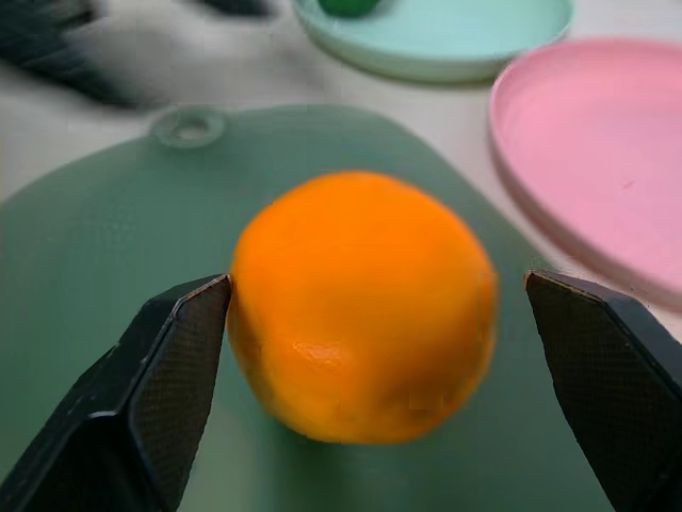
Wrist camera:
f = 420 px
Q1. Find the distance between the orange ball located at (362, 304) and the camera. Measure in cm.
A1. The camera is separated from the orange ball located at (362, 304) by 8.5 cm.

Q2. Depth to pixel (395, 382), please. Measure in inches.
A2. In camera coordinates, pixel (395, 382) has a depth of 3.3 in.

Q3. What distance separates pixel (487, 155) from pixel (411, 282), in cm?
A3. The 3D distance between pixel (487, 155) and pixel (411, 282) comes to 15.1 cm.

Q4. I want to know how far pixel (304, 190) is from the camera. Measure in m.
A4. Pixel (304, 190) appears at a camera distance of 0.107 m.

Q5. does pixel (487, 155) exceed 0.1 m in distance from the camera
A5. yes

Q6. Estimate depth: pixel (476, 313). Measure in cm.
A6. Along the camera's viewing axis, pixel (476, 313) is 9.2 cm out.

